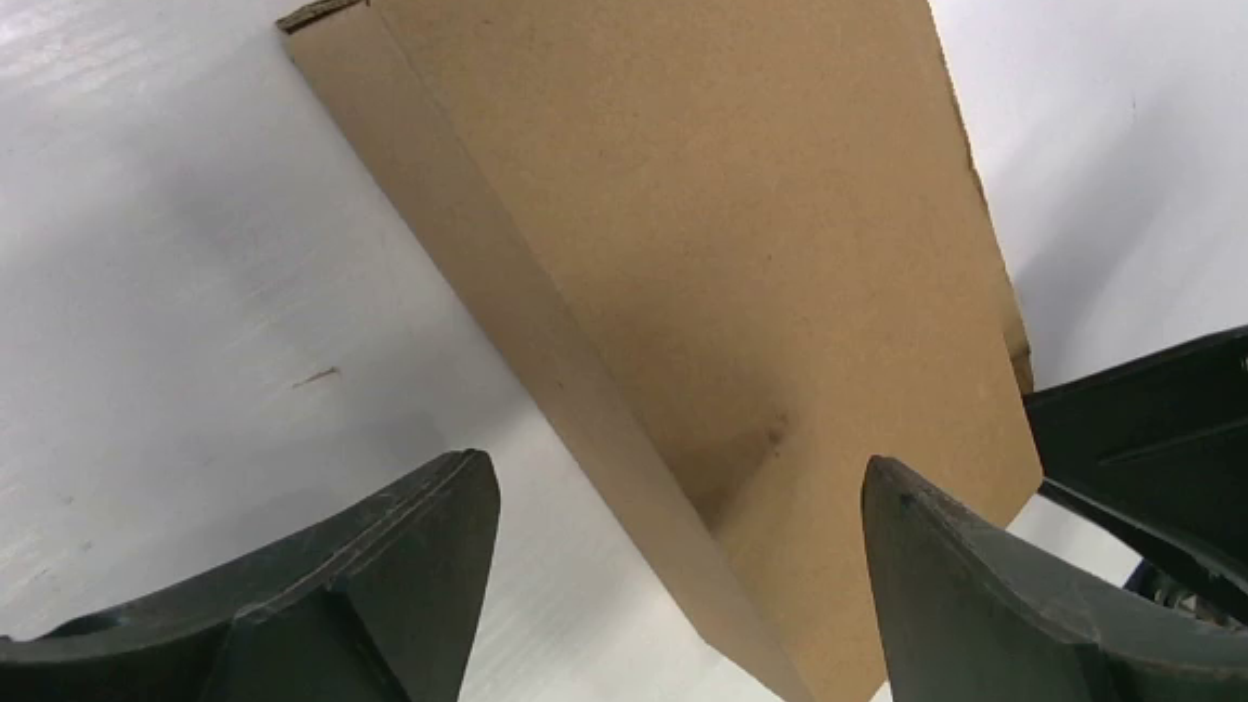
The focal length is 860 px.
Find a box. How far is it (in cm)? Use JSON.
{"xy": [716, 196], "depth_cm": 14.1}
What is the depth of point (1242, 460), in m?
0.21
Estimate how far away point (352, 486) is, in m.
0.17
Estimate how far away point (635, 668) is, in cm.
22.0
